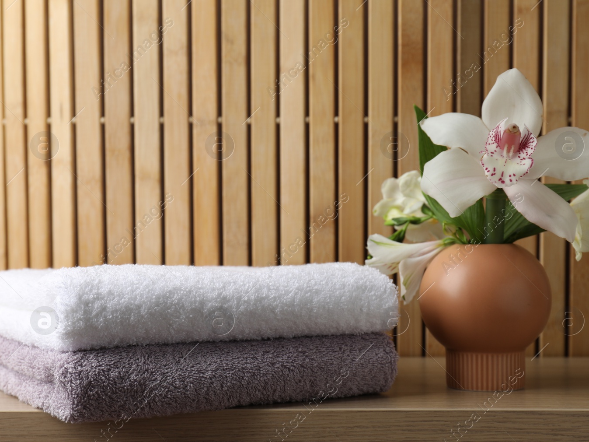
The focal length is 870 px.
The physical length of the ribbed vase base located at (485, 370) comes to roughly six centimetres.
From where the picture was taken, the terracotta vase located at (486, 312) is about sixty-seven centimetres away.
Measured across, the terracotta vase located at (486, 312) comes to ten centimetres.
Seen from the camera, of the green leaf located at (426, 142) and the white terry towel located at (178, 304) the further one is the green leaf.
